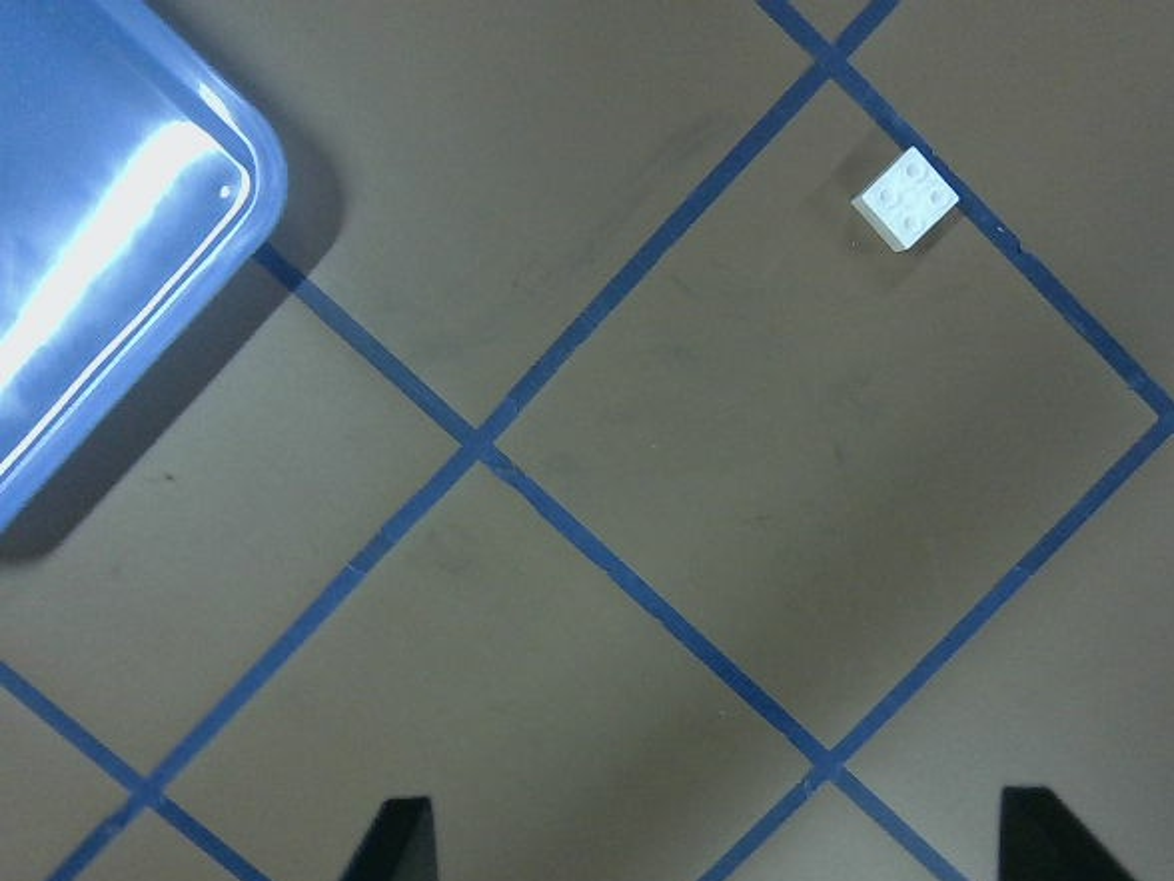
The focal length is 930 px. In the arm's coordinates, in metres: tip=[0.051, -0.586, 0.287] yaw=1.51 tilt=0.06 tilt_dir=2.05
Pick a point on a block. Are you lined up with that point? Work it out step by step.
Block: pixel (907, 200)
Going straight down, the gripper lands at: (639, 551)
Gap right in the picture ≈ 0.122 m
Gap up in the picture ≈ 0.157 m
Picture right, in the arm's axes = (cos(yaw), sin(yaw)) = (cos(1.51), sin(1.51)) = (0.061, 0.998)
Picture up, in the arm's axes = (-sin(yaw), cos(yaw)) = (-0.998, 0.061)
Move = gap right * picture right + gap up * picture up = 0.122 * (0.061, 0.998) + 0.157 * (-0.998, 0.061) = (-0.149, 0.131) m
Goal = tip + move = (0.051, -0.586) + (-0.149, 0.131) = (-0.098, -0.455) m
Distance to move = sqrt((-0.149)^2 + 0.131^2) = 0.198 m
Lined up (within 0.02 m)? 0.198 >= 0.02, so no
